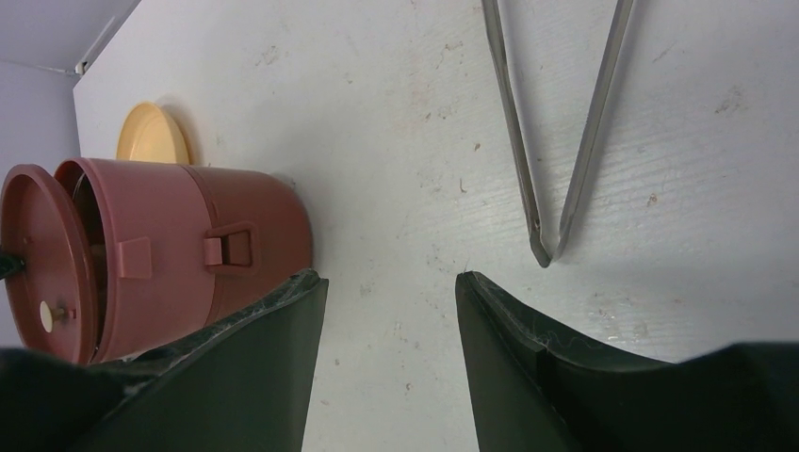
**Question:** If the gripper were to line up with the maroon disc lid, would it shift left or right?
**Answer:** left

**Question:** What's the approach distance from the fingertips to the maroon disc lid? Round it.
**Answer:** 6 cm

